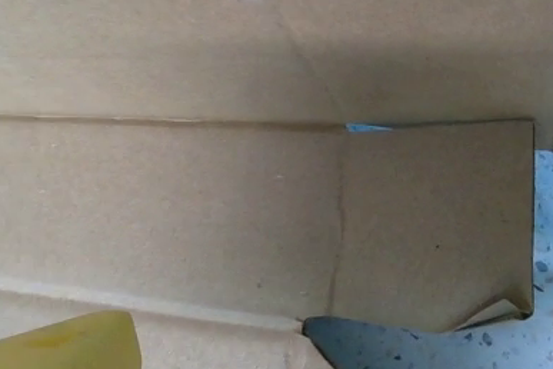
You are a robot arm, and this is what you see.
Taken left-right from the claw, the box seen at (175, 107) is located 5 cm left.
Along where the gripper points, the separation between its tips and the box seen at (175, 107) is 8 cm.
